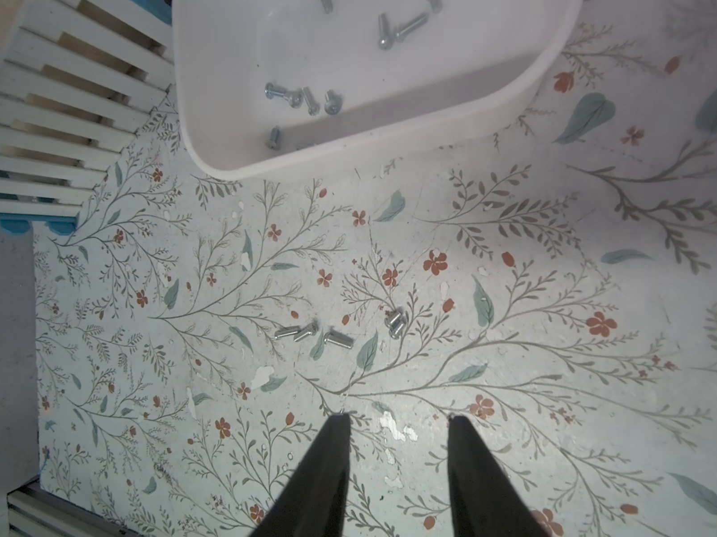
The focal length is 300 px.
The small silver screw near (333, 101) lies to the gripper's left.
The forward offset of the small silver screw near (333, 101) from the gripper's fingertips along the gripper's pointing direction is 19.7 cm.
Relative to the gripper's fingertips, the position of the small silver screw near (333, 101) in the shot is higher.
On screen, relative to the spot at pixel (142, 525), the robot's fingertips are higher.
